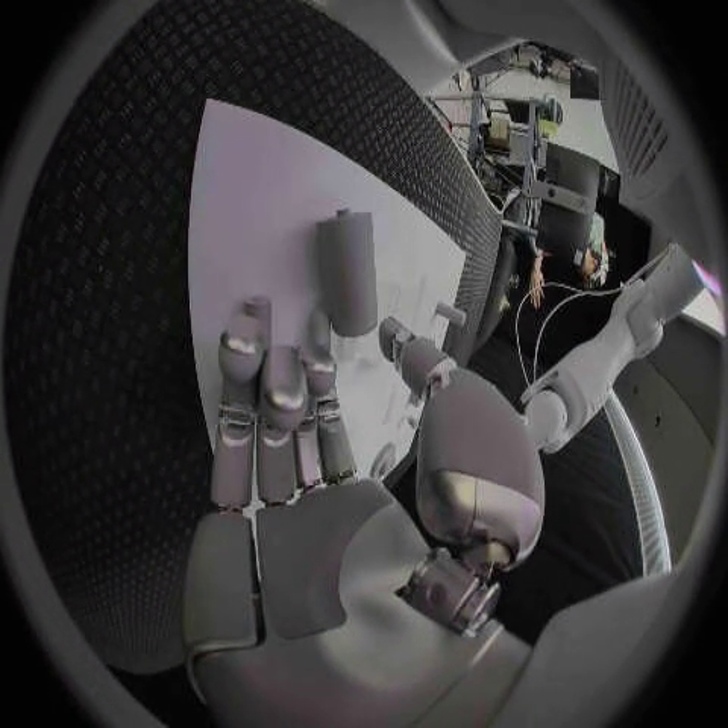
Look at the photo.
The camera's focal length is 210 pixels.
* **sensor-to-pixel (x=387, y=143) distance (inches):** 5.2
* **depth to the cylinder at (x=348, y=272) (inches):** 4.5
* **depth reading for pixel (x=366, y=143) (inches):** 4.7
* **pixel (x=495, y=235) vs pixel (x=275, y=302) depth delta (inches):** 15.4
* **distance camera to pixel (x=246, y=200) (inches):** 3.2
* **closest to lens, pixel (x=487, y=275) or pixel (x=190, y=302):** pixel (x=190, y=302)
